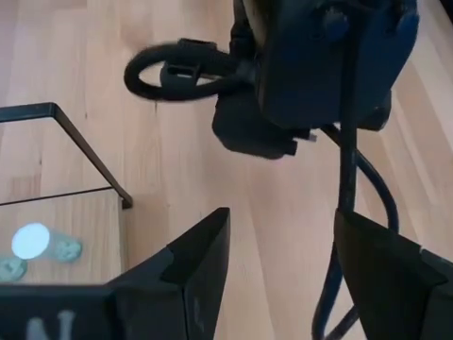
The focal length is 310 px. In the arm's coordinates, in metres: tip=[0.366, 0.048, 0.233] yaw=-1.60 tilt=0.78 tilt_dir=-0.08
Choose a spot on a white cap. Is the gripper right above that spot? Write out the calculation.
White cap: pixel (31, 237)
Going straight down, the gripper lands at: (251, 279)
Gap right in the image ~ -0.171 m
Gap up in the image ~ 0.019 m
Image right, in the arm's axes = (cos(yaw), sin(yaw)) = (cos(-1.60), sin(-1.60)) = (-0.029, -1.000)
Image up, in the arm's axes = (-sin(yaw), cos(yaw)) = (1.000, -0.029)
Move = gap right * image right + gap up * image up = -0.171 * (-0.029, -1.000) + 0.019 * (1.000, -0.029) = (0.024, 0.170) m
New position = tip + move = (0.366, 0.048) + (0.024, 0.170) = (0.390, 0.218) m
Length of the move = sqrt(0.024**2 + 0.170**2) = 0.172 m
Lined up (within 0.02 m)? 0.172 >= 0.02, so no
